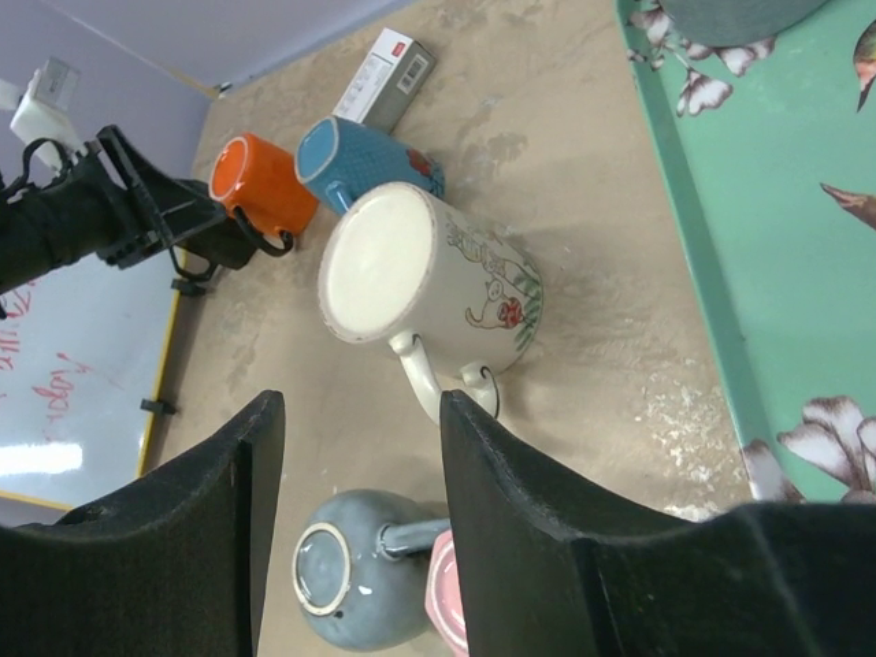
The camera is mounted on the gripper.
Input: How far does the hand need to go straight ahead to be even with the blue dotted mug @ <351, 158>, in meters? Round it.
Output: Roughly 0.29 meters ahead of the tips.
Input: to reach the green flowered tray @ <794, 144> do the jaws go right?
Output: yes
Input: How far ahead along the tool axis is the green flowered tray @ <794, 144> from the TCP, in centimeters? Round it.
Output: 18 centimeters from the fingertips.
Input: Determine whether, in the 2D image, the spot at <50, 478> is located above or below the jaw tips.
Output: In the 2D image, the spot at <50, 478> is below the jaw tips.
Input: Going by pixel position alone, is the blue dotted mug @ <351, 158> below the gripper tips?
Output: No.
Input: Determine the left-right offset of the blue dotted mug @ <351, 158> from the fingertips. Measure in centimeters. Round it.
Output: Something like 1 centimeter left.
